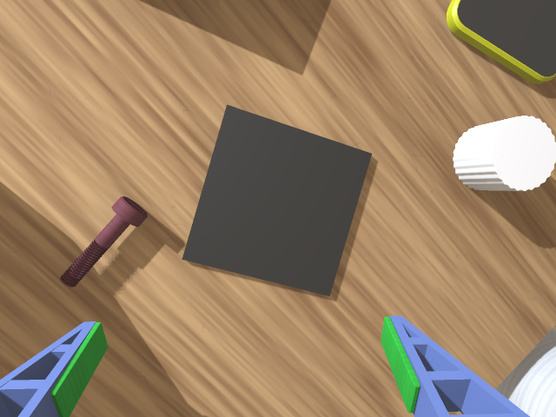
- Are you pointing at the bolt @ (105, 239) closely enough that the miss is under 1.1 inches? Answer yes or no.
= no
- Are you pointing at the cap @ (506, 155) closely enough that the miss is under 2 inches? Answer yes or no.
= no
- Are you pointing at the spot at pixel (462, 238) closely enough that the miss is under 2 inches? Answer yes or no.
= no
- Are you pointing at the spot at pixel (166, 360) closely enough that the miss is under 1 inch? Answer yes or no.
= no
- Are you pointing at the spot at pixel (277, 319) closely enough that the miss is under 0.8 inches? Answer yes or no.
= no
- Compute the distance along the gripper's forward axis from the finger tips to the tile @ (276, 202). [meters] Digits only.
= 0.078
